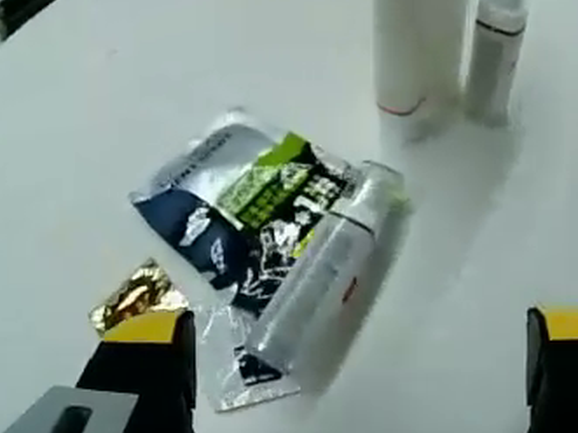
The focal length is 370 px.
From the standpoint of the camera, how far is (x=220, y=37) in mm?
365

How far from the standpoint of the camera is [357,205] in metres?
0.190

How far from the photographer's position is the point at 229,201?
24.3 cm

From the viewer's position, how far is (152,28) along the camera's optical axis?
0.419 m

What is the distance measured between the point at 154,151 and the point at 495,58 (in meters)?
0.263

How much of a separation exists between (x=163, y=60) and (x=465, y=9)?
31.2 cm

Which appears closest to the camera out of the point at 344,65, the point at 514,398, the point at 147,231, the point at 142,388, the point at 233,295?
the point at 142,388

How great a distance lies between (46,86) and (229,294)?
43.0 centimetres

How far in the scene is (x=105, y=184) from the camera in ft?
0.934

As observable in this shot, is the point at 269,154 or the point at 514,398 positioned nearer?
the point at 514,398

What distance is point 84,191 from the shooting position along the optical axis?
0.287m

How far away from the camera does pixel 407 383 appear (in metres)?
0.167

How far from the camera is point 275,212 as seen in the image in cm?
23.1

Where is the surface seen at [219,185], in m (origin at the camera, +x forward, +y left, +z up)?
(0.251, 0.048, 0.020)

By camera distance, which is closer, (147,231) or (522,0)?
(522,0)

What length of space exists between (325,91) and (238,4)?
0.221 m

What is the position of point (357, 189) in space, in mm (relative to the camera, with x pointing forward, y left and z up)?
(197, -37, 14)

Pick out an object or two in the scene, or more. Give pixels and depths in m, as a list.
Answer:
- white table (107, 110): 0.341 m
- gold foil packet (138, 295): 0.224 m
